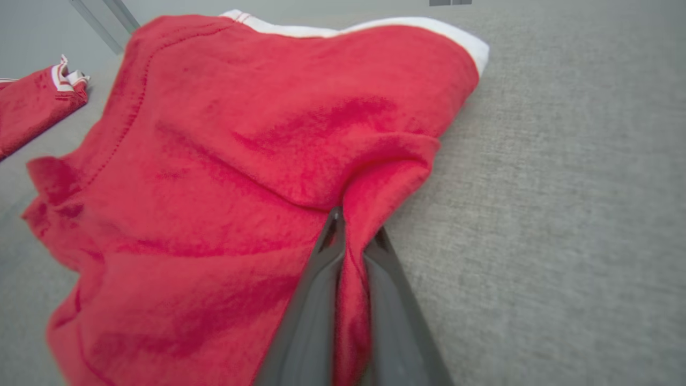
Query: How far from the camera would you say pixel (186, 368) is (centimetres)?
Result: Close to 8.1 cm.
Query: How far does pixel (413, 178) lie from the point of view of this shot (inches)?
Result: The depth is 3.4 in.
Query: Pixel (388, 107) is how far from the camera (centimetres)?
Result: About 9.6 cm.
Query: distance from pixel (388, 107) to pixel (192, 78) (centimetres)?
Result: roughly 9.7 cm
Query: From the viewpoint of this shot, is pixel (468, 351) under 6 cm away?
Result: no
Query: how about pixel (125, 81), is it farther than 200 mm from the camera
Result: no
